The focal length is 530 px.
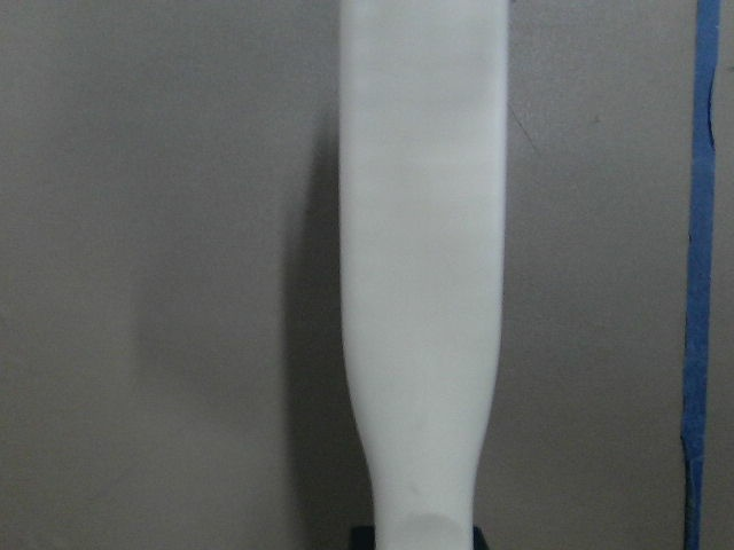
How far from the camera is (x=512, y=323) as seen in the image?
0.22m

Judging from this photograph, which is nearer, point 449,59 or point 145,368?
point 449,59

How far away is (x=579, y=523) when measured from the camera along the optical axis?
21.7cm

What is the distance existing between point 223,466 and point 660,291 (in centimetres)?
19.7

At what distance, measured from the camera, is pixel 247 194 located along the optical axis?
22.9 centimetres

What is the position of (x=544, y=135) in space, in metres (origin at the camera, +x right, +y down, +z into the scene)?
(0.076, -0.059, 0.228)

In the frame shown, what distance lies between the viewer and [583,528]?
217 mm

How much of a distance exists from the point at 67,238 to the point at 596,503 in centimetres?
24.9

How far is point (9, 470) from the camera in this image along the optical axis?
22.1 cm

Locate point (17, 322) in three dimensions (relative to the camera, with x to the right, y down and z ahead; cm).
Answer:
(-14.9, 2.1, 22.5)

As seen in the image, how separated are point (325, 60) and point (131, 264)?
122 mm

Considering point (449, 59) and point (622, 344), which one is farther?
point (622, 344)

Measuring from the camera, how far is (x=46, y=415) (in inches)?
8.75

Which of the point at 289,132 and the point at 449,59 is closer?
the point at 449,59

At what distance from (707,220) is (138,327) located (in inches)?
9.69

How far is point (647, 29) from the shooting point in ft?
0.76

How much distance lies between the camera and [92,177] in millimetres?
229

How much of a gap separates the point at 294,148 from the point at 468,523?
0.538 feet

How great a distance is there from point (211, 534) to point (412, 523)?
0.13 metres

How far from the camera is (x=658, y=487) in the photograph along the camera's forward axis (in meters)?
0.22

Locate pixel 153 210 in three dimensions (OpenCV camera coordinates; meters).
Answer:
(-0.093, -0.027, 0.228)
